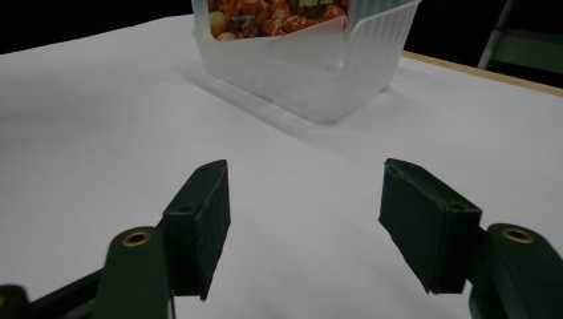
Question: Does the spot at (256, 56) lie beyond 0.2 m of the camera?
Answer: yes

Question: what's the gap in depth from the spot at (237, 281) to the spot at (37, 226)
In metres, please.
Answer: 0.031

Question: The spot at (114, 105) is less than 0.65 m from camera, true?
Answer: yes

